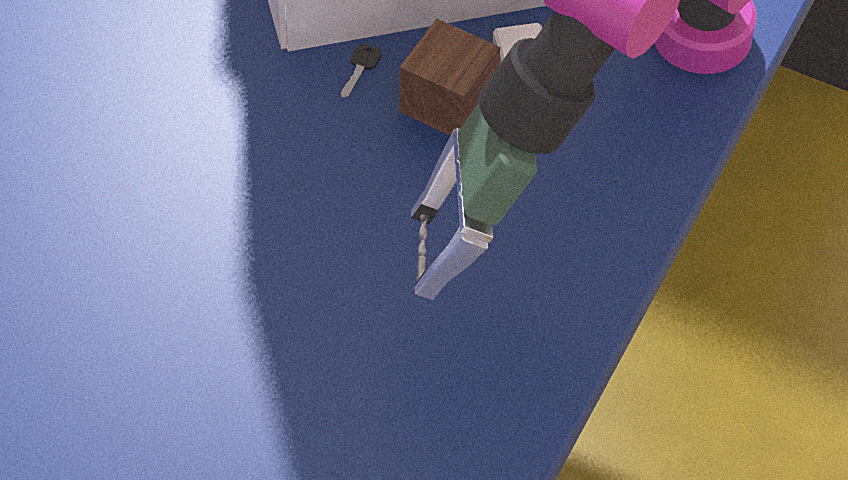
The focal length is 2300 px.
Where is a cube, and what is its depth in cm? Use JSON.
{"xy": [445, 76], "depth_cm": 169.5}
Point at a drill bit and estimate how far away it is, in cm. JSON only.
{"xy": [422, 248], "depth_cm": 156.8}
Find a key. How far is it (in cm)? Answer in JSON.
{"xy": [361, 64], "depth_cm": 176.7}
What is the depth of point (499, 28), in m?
1.774
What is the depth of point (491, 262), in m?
1.667
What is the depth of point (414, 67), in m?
1.700
